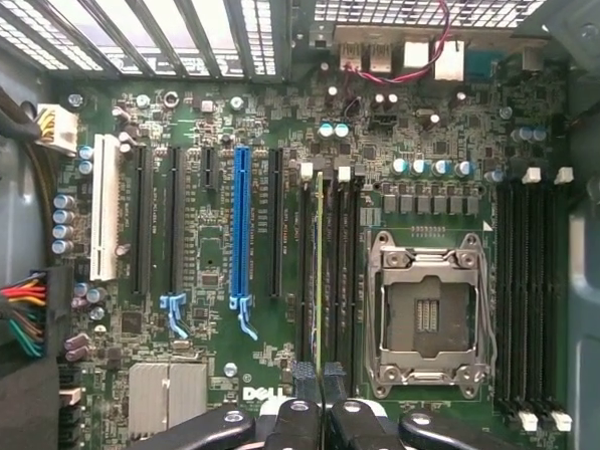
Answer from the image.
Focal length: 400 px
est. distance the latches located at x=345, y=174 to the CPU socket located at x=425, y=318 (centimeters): 10.4
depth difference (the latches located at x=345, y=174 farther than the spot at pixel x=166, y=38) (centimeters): 3.3
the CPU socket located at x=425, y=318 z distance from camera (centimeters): 24.7
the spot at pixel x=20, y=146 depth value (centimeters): 21.9
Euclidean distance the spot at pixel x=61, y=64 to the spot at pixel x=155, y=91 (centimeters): 5.2
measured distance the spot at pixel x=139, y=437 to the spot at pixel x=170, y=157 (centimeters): 17.0
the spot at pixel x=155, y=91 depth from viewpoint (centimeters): 24.9
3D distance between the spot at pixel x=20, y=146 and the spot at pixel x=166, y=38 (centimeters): 10.5
